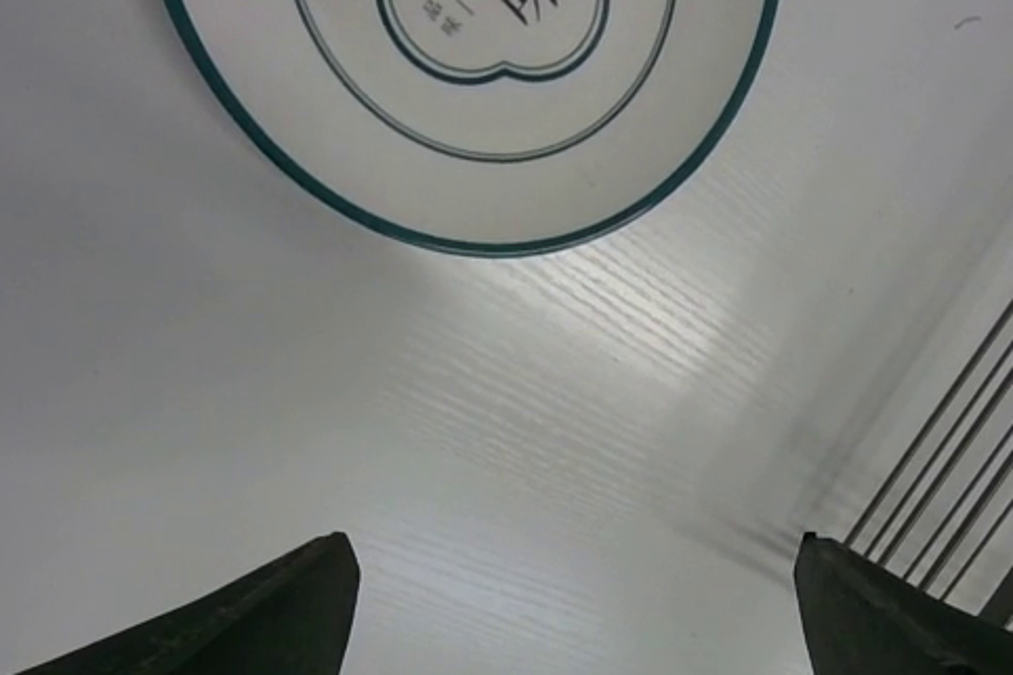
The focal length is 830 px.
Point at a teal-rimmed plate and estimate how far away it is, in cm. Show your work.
Position in the image: (478, 99)
Edges: (219, 99), (742, 99)
Apparent span = 742 - 219 = 523 px
True span ≈ 15.8 cm
Distance = focal length * true span / apparent span = 830 * 15.8 / 523 = 25.1 cm
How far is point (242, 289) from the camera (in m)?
0.248
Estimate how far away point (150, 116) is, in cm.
22.4
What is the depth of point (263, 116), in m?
0.231
